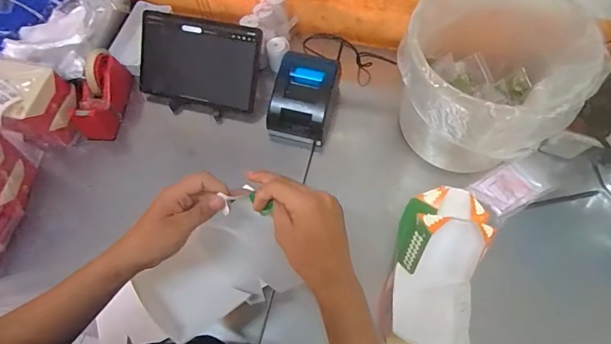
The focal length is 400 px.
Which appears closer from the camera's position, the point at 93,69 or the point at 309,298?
the point at 309,298

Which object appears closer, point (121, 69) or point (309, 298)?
point (309, 298)

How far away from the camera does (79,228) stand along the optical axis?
866mm

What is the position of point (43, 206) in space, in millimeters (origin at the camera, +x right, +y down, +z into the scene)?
(-549, 72, 848)

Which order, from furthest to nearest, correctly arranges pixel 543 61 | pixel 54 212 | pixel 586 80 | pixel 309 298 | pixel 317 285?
pixel 54 212 > pixel 543 61 > pixel 309 298 > pixel 586 80 > pixel 317 285

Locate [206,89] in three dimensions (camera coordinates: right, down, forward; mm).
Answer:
(-196, -164, 806)

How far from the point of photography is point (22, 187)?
75.8cm

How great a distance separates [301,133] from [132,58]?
1.329 feet

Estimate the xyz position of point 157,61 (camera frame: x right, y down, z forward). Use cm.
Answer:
(-29.8, -22.1, 81.3)

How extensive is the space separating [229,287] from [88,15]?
0.64 metres

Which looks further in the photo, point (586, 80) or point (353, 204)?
point (353, 204)

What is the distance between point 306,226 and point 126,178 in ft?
2.09

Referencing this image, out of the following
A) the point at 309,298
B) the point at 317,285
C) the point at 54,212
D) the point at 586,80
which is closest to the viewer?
the point at 317,285

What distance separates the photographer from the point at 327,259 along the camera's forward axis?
16.51 inches

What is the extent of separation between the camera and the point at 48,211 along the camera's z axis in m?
0.85

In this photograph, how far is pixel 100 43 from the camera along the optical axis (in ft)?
2.63

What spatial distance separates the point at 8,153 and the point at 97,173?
0.603ft

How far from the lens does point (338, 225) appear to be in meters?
0.41

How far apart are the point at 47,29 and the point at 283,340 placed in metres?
0.75

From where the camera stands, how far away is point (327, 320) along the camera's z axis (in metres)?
0.42

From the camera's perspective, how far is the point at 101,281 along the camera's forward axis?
448 millimetres

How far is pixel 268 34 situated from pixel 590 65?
55.4cm

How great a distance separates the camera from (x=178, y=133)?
93.1cm
